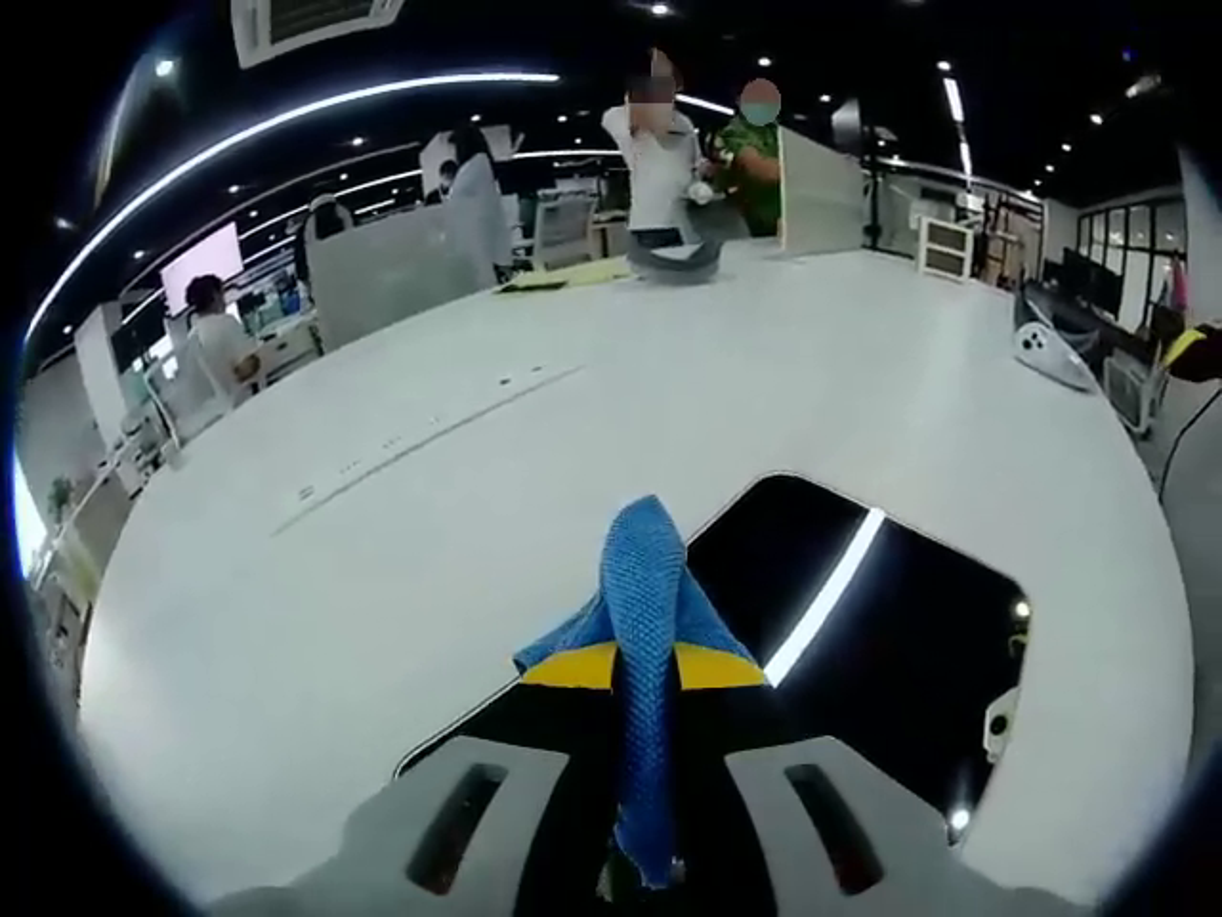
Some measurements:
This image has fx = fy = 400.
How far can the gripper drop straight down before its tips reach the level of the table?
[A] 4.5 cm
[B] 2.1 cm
B

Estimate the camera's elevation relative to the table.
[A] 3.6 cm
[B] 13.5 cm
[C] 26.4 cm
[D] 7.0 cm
B

